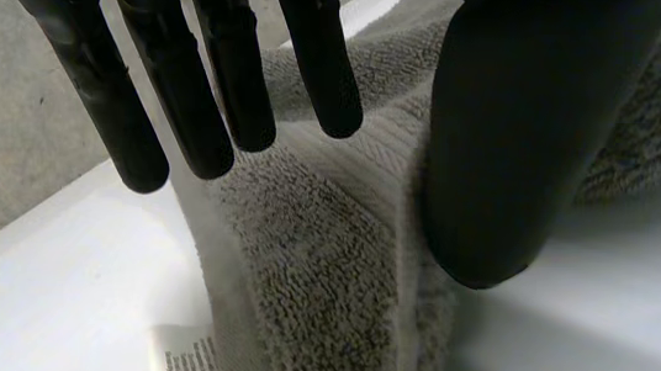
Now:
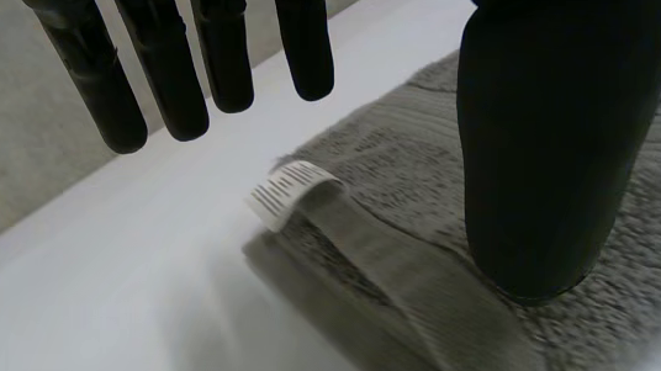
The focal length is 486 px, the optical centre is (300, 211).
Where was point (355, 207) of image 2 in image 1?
moved
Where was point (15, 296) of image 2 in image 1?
out of view
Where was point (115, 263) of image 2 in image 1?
out of view
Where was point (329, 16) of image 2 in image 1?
hidden
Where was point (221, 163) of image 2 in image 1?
[64, 242]
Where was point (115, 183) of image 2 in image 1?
out of view
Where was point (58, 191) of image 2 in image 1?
out of view
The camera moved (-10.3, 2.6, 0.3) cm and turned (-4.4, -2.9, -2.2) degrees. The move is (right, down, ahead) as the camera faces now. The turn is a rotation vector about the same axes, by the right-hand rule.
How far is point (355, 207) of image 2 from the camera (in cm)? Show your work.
Same point in image 1: it moved, so can't triangulate
Depth by eye ≈ 20.8 cm
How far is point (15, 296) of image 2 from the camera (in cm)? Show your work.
Same point in image 1: out of view, so can't triangulate
Depth by eye ≈ 37.1 cm
